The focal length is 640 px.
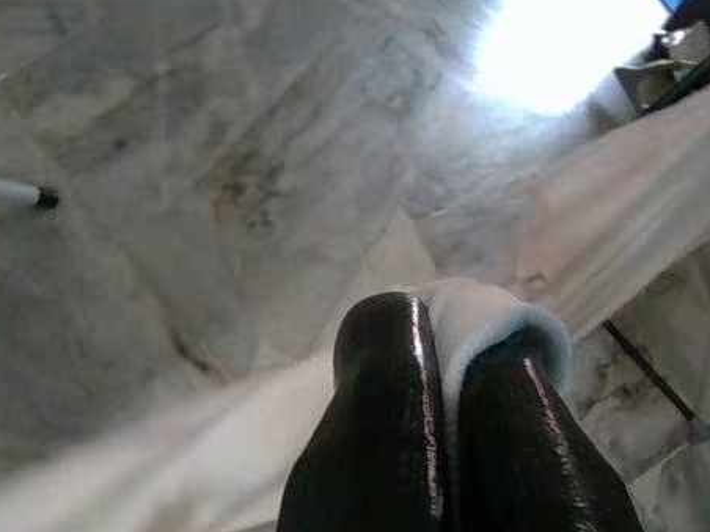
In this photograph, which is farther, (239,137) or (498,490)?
(239,137)

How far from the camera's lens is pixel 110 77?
1.040 meters

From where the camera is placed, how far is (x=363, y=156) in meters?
1.219

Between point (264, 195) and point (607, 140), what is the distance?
0.582m

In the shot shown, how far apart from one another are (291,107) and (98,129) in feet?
1.145

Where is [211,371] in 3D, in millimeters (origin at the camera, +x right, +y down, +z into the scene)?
(-201, 149, 895)

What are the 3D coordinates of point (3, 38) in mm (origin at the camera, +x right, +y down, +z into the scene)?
(-526, -341, 990)

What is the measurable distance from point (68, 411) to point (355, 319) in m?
0.816

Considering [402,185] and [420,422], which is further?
[402,185]

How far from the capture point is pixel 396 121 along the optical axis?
1.310 meters

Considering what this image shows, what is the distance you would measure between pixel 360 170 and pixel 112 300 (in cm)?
52.0

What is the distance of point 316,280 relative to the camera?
3.414 feet

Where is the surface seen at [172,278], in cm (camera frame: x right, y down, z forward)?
(-26.4, 1.9, 93.1)

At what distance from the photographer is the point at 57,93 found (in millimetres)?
986

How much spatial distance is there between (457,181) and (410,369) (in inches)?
50.16

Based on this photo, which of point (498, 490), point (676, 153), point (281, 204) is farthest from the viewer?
point (281, 204)

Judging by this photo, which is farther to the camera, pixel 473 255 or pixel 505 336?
pixel 473 255

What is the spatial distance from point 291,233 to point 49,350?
0.404m

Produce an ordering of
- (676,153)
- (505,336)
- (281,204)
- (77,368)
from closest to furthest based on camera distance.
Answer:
(505,336), (676,153), (77,368), (281,204)

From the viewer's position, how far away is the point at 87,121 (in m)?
0.985

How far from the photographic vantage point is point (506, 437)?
6.4 cm

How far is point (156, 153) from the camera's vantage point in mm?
1012

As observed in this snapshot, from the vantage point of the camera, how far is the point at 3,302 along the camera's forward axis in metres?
0.832
